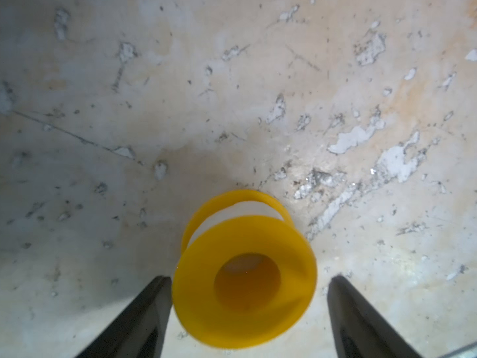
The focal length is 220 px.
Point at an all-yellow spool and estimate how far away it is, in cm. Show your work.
Position in the image: (210, 301)
Opposite edges: (181, 257), (315, 286)
Size in pixels = √((315 − 181)² + (286 − 257)²) = 137 px
True size ≈ 5.4 cm
Depth = focal length × true size / size in pixels = 220 × 5.4 / 137 = 8.7 cm
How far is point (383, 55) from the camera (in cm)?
10.1
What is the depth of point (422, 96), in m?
0.108
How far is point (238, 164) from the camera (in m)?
0.101
